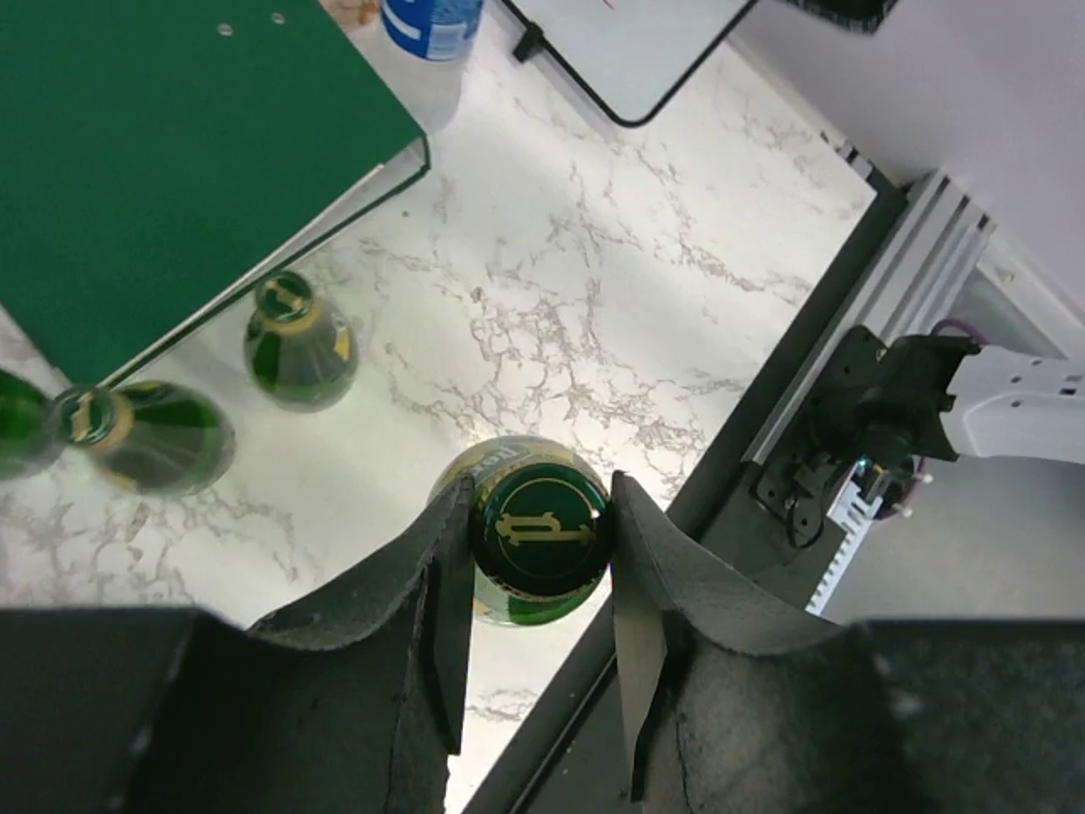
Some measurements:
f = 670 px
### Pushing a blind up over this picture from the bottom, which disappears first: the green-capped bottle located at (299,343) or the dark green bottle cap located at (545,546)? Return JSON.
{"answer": "the dark green bottle cap"}

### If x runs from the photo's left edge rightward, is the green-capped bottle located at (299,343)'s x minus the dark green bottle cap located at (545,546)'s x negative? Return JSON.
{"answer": "yes"}

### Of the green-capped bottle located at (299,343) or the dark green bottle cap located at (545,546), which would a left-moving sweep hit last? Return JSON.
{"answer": "the green-capped bottle"}

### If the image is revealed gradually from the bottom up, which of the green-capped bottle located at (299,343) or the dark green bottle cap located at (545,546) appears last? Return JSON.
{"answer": "the green-capped bottle"}

